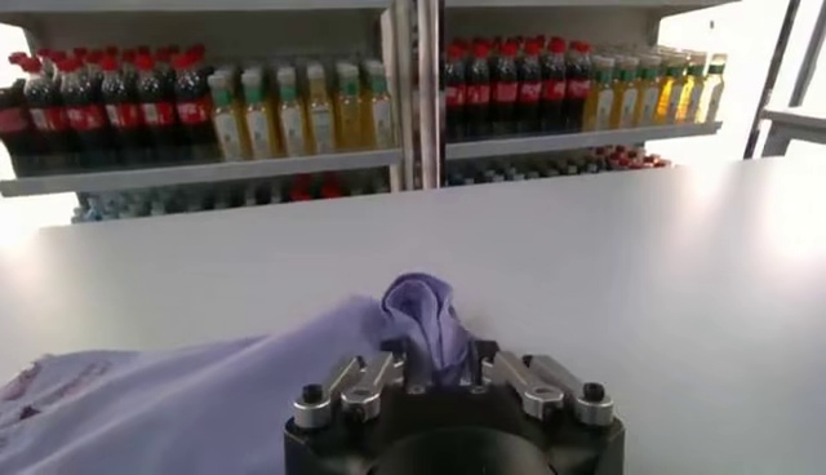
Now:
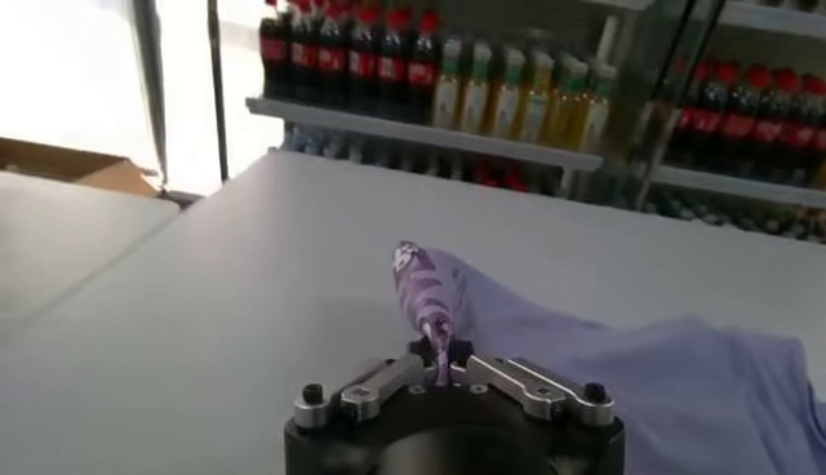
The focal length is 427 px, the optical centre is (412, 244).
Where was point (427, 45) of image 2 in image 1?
[189, 82]
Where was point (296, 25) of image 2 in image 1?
[27, 89]
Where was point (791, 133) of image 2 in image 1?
[549, 89]
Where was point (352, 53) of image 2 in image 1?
[108, 106]
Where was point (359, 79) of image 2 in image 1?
[125, 131]
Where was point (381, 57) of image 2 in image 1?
[142, 104]
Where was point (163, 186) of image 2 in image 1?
out of view
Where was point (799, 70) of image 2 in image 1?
[545, 34]
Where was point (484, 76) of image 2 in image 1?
[259, 100]
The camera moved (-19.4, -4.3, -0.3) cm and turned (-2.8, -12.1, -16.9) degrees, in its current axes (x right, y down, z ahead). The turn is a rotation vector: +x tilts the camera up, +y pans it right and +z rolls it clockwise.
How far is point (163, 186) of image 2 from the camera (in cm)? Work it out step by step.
In image 1: out of view, so can't triangulate
Depth by eye ≈ 195.8 cm
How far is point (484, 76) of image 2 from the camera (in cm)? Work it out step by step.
In image 1: (259, 100)
Lens distortion: small
With the camera's turn undone = (259, 100) rotated by (2.8, 12.1, 16.9) degrees = (401, 58)
Shift in x = 401 − 484 = -83 px
Pixels from centre = 401 − 412 = -11 px
Depth = (focal length × move right − pixels from centre × move ahead) / shift = (427 × (-19.4) − (-11) × (-0.3)) / (-83) = (-8283.8 − 3.3) / (-83) = -8287.1 / (-83) = 99.8 cm
